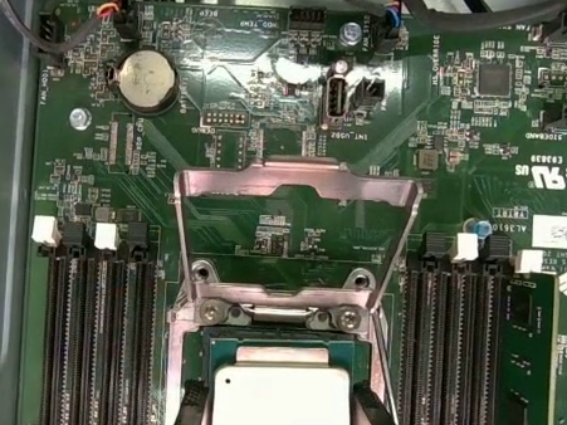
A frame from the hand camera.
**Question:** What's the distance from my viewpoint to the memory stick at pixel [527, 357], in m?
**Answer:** About 0.159 metres.

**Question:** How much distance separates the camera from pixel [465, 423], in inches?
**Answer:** It's about 6.9 inches away.

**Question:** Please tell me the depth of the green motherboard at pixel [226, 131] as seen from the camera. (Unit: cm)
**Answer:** 17.9 centimetres.

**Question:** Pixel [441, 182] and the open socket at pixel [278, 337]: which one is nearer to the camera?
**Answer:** Going with the open socket at pixel [278, 337].

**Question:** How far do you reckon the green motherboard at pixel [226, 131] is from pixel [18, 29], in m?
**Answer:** I'd say 0.074 metres.

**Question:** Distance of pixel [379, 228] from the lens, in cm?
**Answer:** 18.0 centimetres, roughly.

